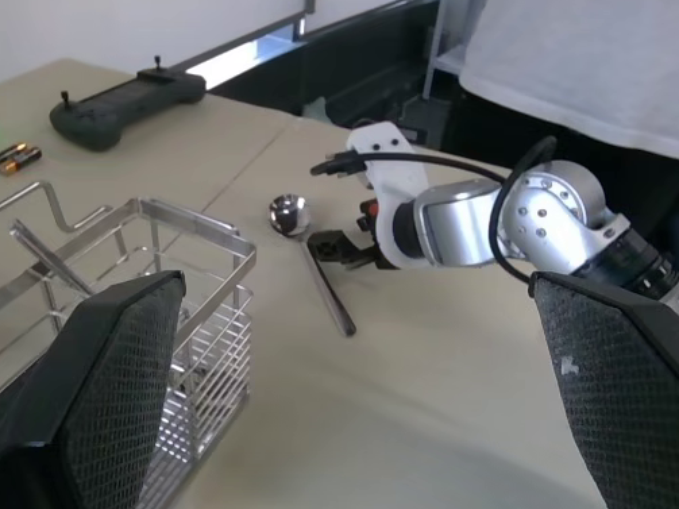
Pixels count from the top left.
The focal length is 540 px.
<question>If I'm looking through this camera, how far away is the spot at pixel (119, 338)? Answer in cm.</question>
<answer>7.0 centimeters</answer>
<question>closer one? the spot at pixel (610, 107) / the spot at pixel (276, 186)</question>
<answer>the spot at pixel (276, 186)</answer>
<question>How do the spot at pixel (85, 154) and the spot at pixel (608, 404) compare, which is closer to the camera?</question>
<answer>the spot at pixel (608, 404)</answer>
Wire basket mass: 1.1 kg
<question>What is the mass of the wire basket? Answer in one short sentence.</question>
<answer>The wire basket has a mass of 1.1 kg.</answer>
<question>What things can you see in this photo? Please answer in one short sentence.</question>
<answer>I can see a wire basket, a spoon, a handheld controller, batteries, a robot arm and black gripper fingers around a table.</answer>
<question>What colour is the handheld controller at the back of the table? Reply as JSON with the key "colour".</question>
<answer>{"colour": "black"}</answer>
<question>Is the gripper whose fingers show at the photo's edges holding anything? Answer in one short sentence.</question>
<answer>No, nothing is held between its two fingers.</answer>
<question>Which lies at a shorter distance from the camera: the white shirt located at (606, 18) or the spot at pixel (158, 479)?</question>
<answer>the spot at pixel (158, 479)</answer>
